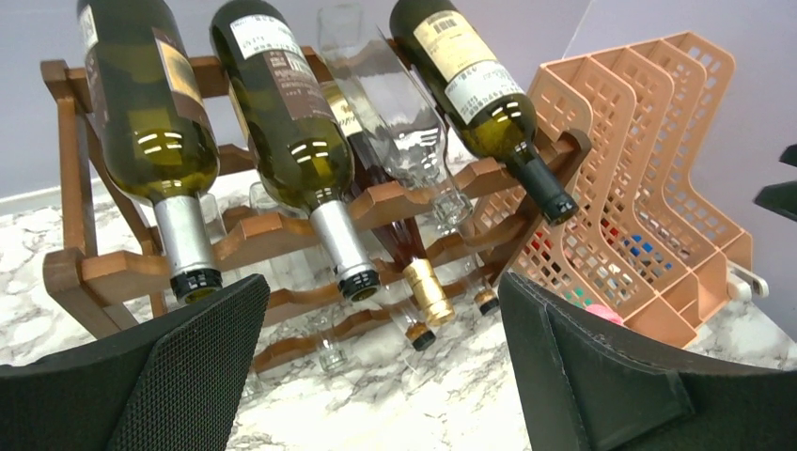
What lateral offset do the fingertips have to make up to be aligned with the silver-foiled necks at x=183, y=245?
A. 12.9 cm right
B. 12.9 cm left
B
From the wrist camera, does the rack at x=282, y=230 show up left or right of the gripper?
A. left
B. right
A
Along the approach direction, how far is the silver-foiled necks at x=183, y=245 past the fingertips?
A. 3.6 cm
B. 5.2 cm
C. 2.4 cm
D. 7.5 cm
D
